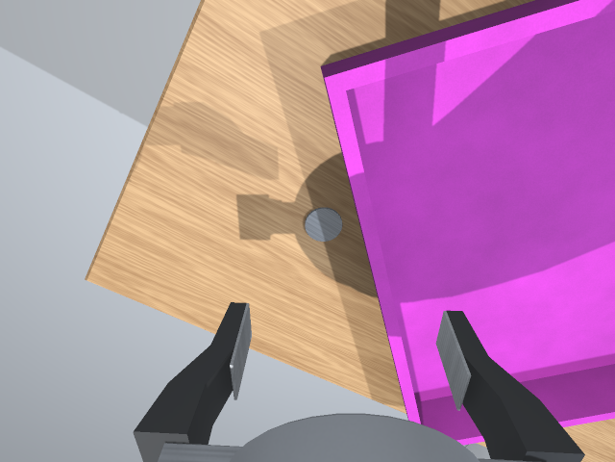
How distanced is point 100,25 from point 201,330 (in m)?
0.783

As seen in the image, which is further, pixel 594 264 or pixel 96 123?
pixel 96 123

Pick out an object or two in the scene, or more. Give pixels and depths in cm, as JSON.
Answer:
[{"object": "tray", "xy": [491, 200], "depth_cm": 22.7}, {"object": "coin", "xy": [323, 224], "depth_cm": 23.5}]

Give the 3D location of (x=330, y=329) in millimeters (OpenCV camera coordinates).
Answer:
(16, 70, 278)

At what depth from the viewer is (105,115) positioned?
32.51 inches

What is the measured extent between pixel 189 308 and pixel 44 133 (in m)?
0.799

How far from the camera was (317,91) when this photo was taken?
0.654 ft

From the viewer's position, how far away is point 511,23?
0.151 m

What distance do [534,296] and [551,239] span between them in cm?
4.5

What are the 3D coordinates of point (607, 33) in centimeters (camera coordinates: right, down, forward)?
(14.3, -9.4, 18.5)

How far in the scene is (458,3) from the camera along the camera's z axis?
18.1 centimetres

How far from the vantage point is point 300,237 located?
0.790 ft

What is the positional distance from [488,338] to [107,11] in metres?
0.837

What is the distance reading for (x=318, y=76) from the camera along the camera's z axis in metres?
0.196

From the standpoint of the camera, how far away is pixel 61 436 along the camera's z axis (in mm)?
1353

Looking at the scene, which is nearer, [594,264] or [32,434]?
[594,264]

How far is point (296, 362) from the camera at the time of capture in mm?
294
